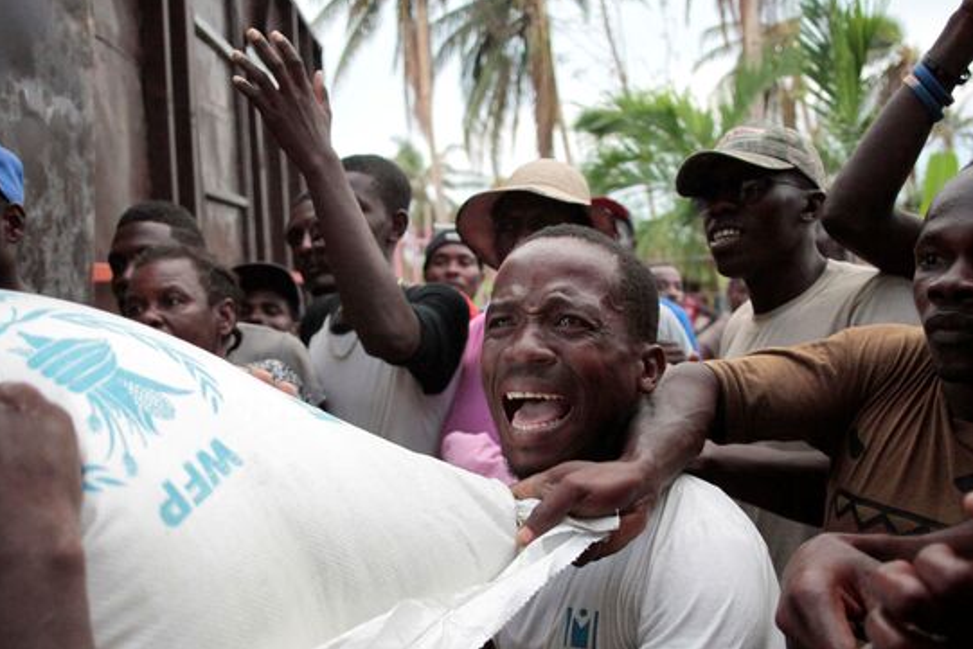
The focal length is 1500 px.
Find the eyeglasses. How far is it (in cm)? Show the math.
Pixel: (741, 189)
Edge pixels: (696, 196), (806, 187)
Span in the image = sqrt((806 - 696)**2 + (196 - 187)**2) = 110 px
True span ~ 17.3 cm
Depth = focal length * true span / span in the image = 1500 * 17.3 / 110 = 235.9 cm
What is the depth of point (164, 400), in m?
1.32
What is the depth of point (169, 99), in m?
3.32
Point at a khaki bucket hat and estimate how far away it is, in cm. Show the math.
Pixel: (526, 184)
Edge pixels: (457, 225), (585, 180)
Span in the image = sqrt((585 - 457)**2 + (225 - 180)**2) = 136 px
True span ~ 23.6 cm
Depth = focal length * true span / span in the image = 1500 * 23.6 / 136 = 260.3 cm
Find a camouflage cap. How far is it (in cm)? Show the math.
Pixel: (756, 155)
Edge pixels: (680, 166), (815, 150)
Span in the image = sqrt((815 - 680)**2 + (166 - 150)**2) = 136 px
True span ~ 21.5 cm
Depth = focal length * true span / span in the image = 1500 * 21.5 / 136 = 237.1 cm
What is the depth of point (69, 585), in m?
1.19
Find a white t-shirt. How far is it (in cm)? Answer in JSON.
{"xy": [650, 642], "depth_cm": 154.1}
